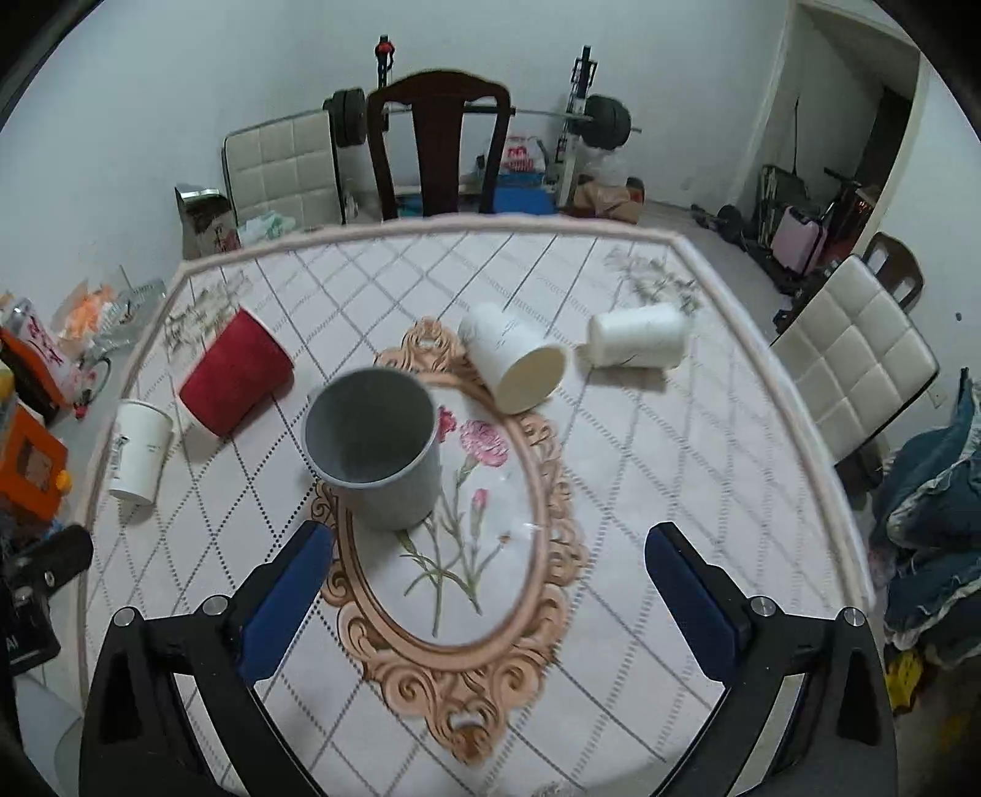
Based on the photo, the length of the white paper cup at (512,358) is estimated at 104 mm.
The width of the white paper cup at (512,358) is 60 mm.
